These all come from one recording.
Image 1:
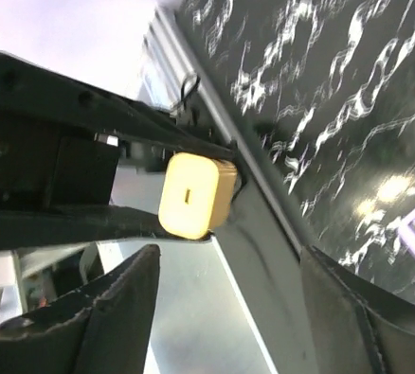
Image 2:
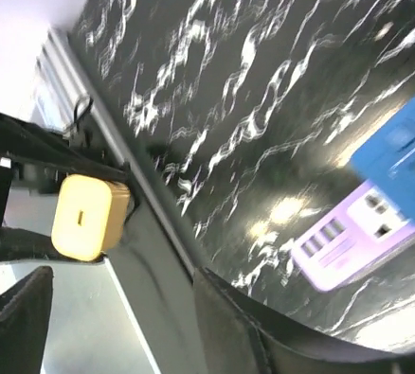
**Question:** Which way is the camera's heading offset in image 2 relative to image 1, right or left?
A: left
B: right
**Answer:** B

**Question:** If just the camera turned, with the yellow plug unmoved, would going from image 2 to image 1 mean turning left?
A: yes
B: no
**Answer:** A

